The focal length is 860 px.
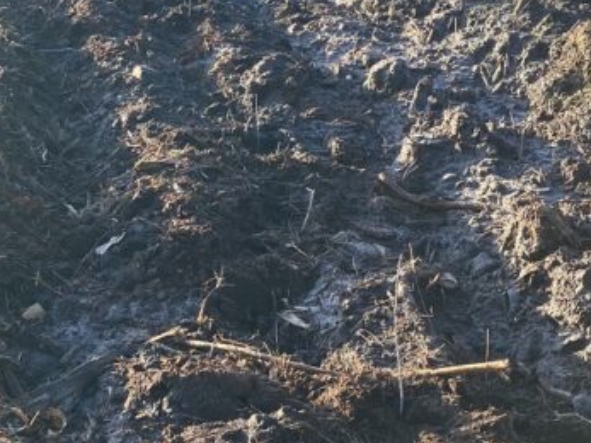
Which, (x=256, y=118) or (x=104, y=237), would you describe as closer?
(x=104, y=237)

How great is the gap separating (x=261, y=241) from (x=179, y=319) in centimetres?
74

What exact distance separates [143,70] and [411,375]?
3382mm

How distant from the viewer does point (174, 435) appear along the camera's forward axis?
3559 millimetres

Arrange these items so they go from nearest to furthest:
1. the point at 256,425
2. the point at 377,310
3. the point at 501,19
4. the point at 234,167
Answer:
the point at 256,425
the point at 377,310
the point at 234,167
the point at 501,19

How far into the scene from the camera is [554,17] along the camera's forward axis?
6162mm

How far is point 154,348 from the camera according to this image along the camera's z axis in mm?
4058

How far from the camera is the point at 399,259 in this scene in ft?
15.0

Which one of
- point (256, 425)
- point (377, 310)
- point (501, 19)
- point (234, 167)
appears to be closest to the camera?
point (256, 425)

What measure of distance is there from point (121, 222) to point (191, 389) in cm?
147

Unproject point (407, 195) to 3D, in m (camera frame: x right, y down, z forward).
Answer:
(0.65, -0.16, 5.10)

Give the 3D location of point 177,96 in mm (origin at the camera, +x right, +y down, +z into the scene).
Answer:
(-839, -894, 6080)

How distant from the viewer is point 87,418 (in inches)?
150

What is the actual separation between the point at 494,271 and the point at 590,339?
25.9 inches

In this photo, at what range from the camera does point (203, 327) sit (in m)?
4.15

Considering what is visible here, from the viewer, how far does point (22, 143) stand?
5603 mm

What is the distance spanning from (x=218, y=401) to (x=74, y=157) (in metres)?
2.60

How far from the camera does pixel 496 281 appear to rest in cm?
450

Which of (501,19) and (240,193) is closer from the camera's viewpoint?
(240,193)

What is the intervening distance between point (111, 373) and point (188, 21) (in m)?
3.96

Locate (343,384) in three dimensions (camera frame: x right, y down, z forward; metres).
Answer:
(0.20, 0.71, 3.81)

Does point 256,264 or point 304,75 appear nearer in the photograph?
point 256,264

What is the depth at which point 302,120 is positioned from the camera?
5.82 m
